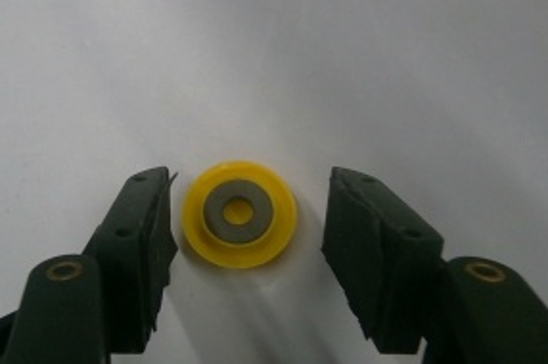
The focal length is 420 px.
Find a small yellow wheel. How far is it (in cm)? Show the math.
Position in the image: (240, 213)
Edges: (182, 214), (296, 214)
Size in the image = 296 − 182 = 114 px
True size ≈ 3.0 cm
Depth = focal length × true size / size in the image = 420 × 3.0 / 114 = 11.1 cm
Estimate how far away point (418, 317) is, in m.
0.072
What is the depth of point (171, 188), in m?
0.119
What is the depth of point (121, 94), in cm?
13.2
